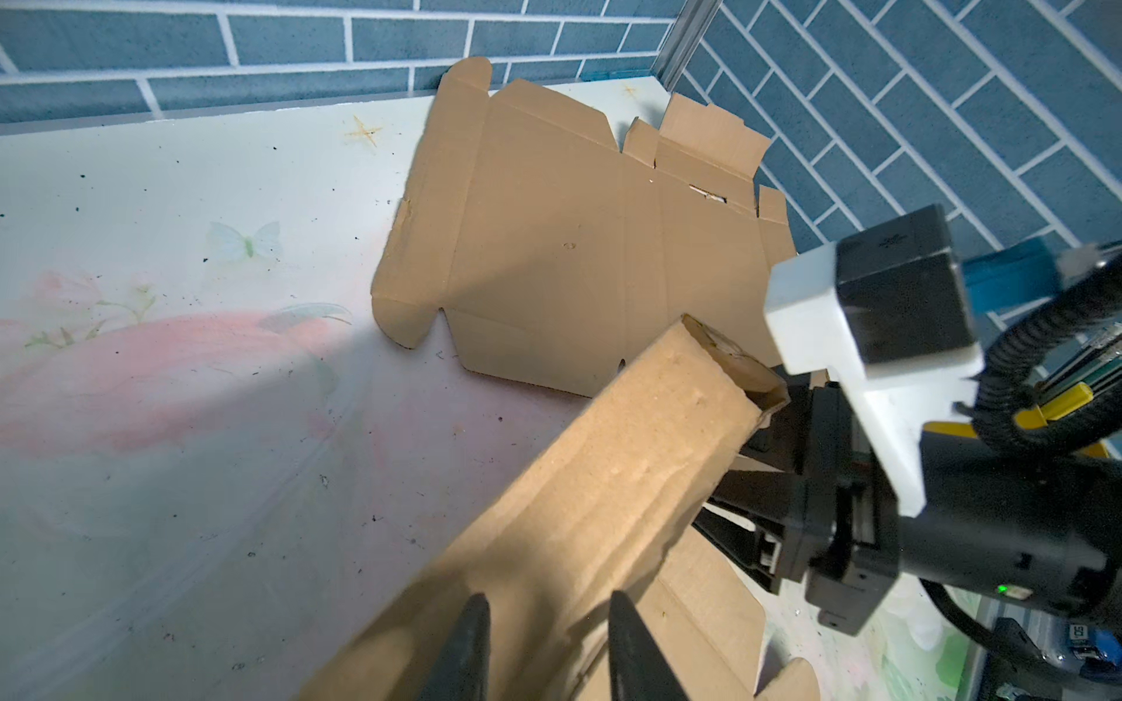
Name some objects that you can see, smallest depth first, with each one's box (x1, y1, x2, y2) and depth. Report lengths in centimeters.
- flattened cardboard box: [302, 317, 787, 701]; 12.1 cm
- flattened cardboard box: [372, 57, 795, 396]; 36.7 cm

